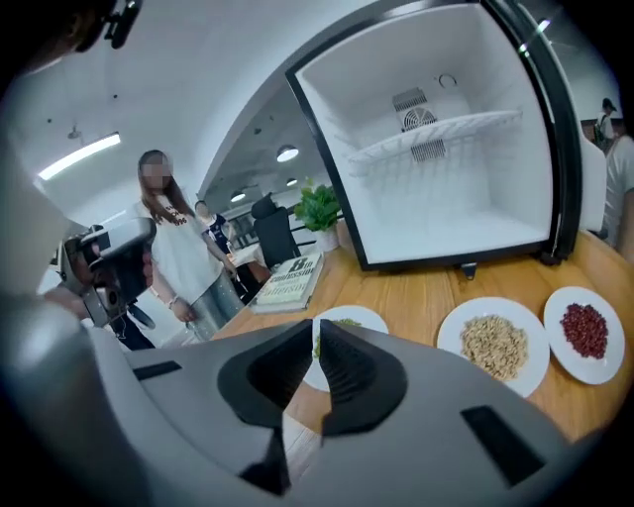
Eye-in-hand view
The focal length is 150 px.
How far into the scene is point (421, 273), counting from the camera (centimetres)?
28.0
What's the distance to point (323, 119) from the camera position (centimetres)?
23.1
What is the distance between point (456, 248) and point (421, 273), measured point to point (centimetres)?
9.0
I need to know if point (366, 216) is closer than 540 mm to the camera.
Yes.
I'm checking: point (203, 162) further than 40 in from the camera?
Yes.
